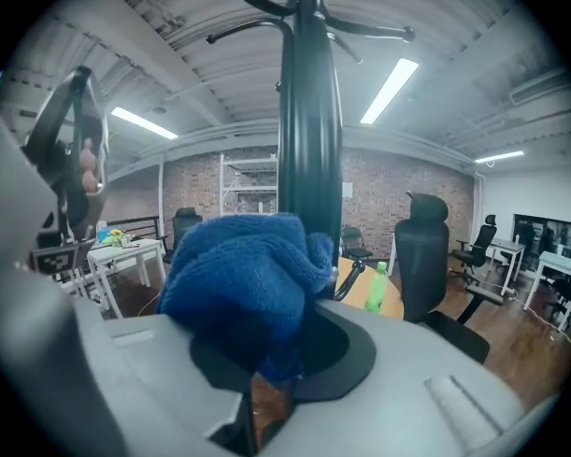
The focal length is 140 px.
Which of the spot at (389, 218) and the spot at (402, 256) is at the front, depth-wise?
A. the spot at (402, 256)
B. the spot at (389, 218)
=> A
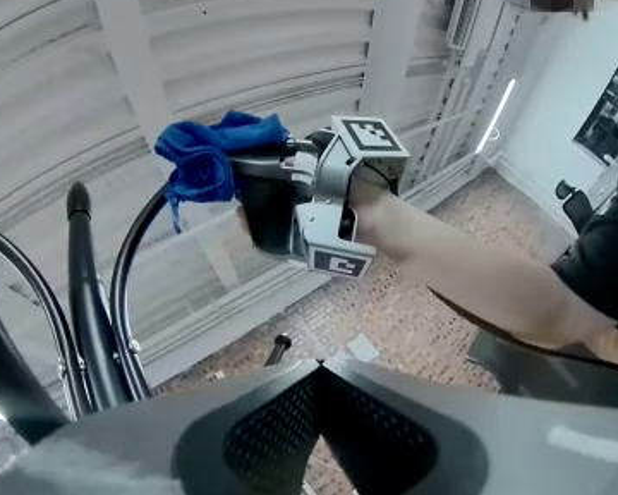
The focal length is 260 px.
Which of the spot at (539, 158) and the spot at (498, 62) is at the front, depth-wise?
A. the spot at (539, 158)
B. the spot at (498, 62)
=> B
